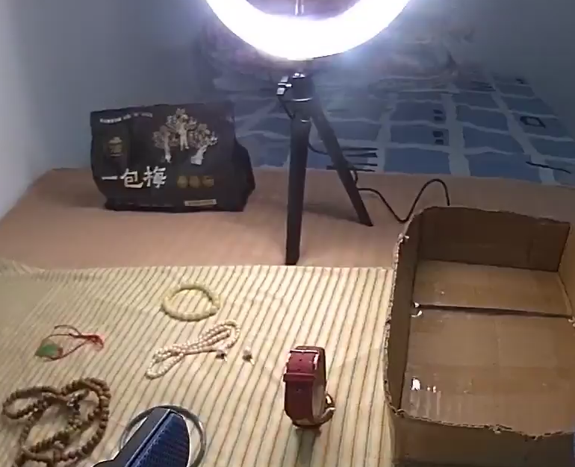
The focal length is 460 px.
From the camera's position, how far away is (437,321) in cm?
37.4

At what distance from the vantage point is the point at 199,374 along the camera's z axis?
361 mm

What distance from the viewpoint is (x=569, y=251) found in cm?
38.7

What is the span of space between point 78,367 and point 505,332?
0.384m

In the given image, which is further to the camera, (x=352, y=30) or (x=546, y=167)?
(x=546, y=167)

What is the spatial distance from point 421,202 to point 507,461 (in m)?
0.397

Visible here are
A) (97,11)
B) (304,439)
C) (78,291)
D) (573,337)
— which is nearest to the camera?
(304,439)

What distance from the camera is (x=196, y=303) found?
1.456 ft

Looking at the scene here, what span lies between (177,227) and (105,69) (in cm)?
54.9

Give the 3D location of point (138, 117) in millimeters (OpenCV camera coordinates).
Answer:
(-206, -158, 590)

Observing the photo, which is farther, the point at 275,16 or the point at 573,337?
the point at 275,16

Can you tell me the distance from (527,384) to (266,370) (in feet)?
0.678

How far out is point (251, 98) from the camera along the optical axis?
117.5cm

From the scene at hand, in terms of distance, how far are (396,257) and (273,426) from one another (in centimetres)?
16.4

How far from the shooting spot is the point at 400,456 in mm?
253

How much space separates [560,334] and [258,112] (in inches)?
34.06

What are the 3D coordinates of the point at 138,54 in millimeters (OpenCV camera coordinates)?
(-375, -433, 1019)

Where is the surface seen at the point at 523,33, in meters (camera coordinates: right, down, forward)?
(0.795, -0.738, 1.368)

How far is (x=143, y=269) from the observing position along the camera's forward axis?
0.504m

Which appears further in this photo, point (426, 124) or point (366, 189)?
point (426, 124)

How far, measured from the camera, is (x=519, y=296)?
38.9cm

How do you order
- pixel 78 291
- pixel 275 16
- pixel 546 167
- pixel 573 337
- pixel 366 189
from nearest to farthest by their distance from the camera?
1. pixel 573 337
2. pixel 275 16
3. pixel 78 291
4. pixel 366 189
5. pixel 546 167

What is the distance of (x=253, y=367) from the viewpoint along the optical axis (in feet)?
1.196
